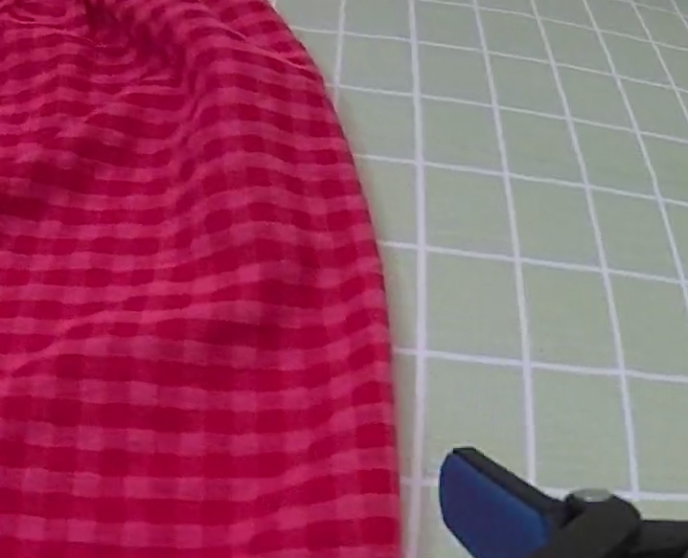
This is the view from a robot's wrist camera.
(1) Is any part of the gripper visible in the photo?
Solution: Yes, at the bottom right.
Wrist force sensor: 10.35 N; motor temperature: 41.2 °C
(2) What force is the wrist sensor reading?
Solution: The wrist force sensor reads 10.35 N.
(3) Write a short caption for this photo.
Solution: Red and pink checked fabric beside a robot gripper
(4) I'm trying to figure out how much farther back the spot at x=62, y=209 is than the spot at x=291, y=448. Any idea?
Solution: 45 mm
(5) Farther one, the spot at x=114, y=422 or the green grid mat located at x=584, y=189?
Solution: the green grid mat located at x=584, y=189
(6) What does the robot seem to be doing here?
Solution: It seems to be handling or getting ready to handle a piece of cloth laid on a flat surface.
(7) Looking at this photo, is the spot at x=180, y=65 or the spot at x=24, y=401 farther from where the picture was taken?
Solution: the spot at x=180, y=65
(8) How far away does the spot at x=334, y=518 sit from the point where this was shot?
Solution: 192 mm
